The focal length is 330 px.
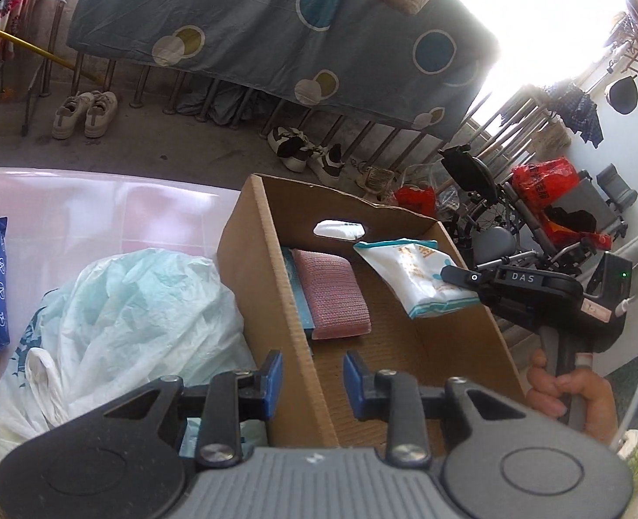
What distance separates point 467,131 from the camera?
5.138ft

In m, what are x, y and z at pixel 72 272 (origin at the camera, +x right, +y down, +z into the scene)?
(-0.235, 0.008, 0.244)

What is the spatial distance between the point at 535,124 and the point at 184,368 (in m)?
2.144

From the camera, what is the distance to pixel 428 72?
1191mm

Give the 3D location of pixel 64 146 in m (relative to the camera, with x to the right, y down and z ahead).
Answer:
(-0.834, -0.392, 0.780)

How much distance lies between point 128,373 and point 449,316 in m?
0.385

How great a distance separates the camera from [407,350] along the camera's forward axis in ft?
1.352

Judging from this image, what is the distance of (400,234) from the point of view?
446 mm

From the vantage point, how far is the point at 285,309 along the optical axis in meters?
0.214

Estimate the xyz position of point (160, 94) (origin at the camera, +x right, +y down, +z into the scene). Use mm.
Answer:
(-655, -704, 1118)

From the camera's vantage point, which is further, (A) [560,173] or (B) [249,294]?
(A) [560,173]

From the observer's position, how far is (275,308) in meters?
0.223

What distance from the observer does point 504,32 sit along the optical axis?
40.69 inches

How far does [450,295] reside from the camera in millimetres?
292

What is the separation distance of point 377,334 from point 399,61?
120.6cm

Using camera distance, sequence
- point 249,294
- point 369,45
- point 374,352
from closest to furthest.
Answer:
point 249,294 → point 374,352 → point 369,45

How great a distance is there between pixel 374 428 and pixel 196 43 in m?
1.231

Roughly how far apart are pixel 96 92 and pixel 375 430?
1.365 m

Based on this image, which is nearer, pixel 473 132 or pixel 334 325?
pixel 334 325

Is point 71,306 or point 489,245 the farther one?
point 489,245

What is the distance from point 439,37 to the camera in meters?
1.053

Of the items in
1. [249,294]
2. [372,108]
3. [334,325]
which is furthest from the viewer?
[372,108]

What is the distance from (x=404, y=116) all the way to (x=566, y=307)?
1.373 meters
